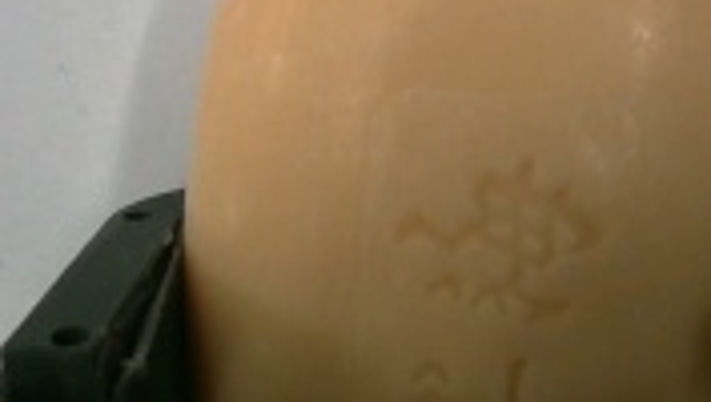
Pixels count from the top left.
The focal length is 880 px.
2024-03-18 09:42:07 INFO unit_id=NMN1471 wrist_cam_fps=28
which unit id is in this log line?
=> NMN1471
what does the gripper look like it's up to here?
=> Gripping or closing in on an object
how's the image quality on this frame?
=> Blurry and low-res
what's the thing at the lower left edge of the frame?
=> It's a dark gripper finger or jaw with small round holes in it.
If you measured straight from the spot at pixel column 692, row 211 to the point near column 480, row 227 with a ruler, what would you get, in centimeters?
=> 1.9
